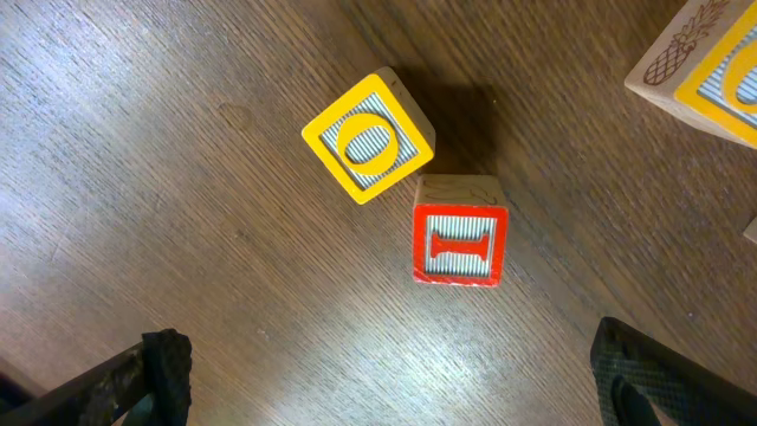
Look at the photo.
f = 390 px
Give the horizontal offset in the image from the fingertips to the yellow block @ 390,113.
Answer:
right by 0.004 metres
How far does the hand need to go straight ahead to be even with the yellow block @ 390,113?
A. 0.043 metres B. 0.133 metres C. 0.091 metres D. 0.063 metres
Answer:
A.
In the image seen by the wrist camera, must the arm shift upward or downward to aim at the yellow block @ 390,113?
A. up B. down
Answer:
A.
